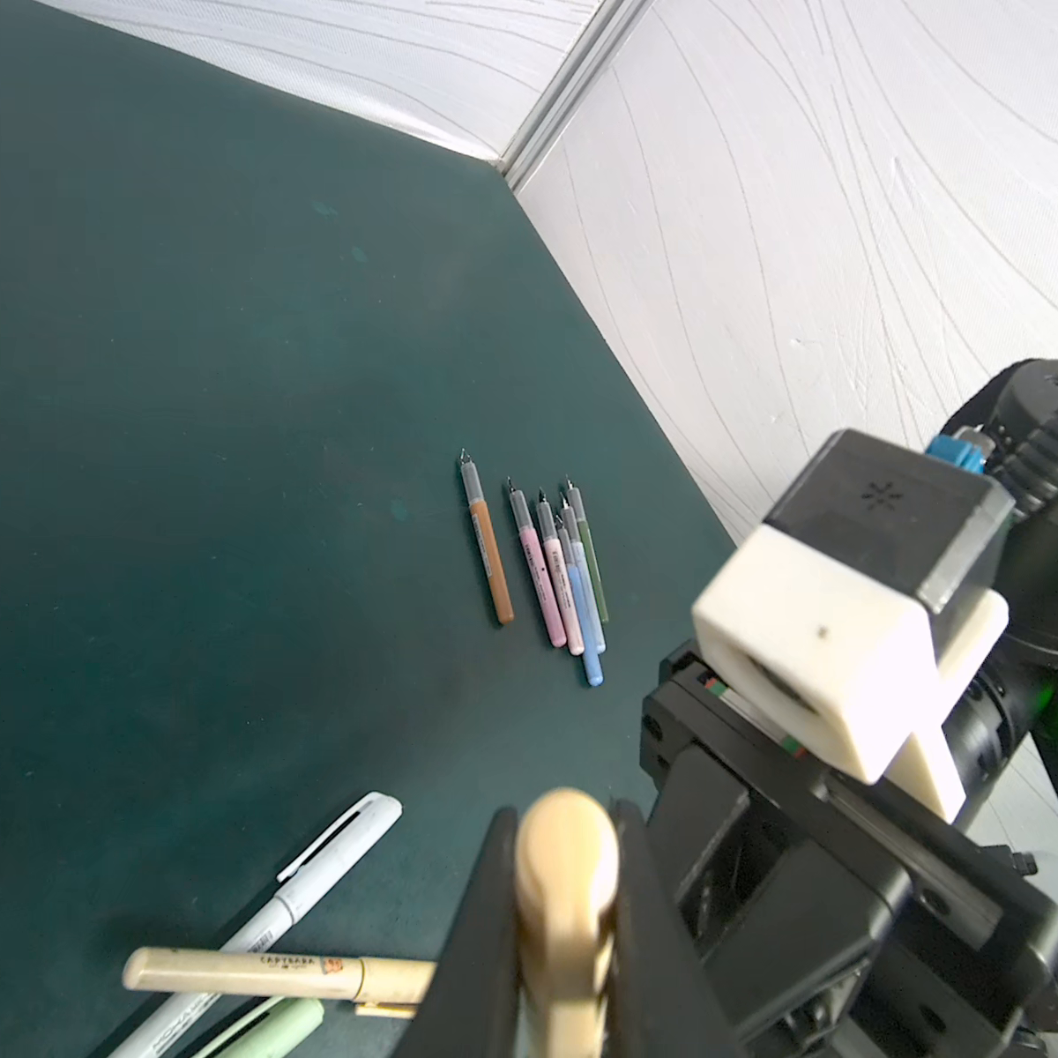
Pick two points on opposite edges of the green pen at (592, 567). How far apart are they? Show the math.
Physical size ≈ 11.6 cm
Opposite edges: (569, 478), (607, 622)
Size in pixels = √((607 - 569)² + (622 - 478)²) = 149 px
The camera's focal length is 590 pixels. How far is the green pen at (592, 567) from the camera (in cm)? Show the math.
Distance from the camera = focal length × physical size / size in pixels = 590 × 11.6 / 149 = 45.9 cm
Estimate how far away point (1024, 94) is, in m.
0.491
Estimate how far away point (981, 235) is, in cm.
52.3
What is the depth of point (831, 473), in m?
0.104
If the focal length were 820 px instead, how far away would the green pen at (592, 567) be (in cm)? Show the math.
Distance from the camera = focal length × physical size / size in pixels = 820 × 11.6 / 149 = 63.8 cm
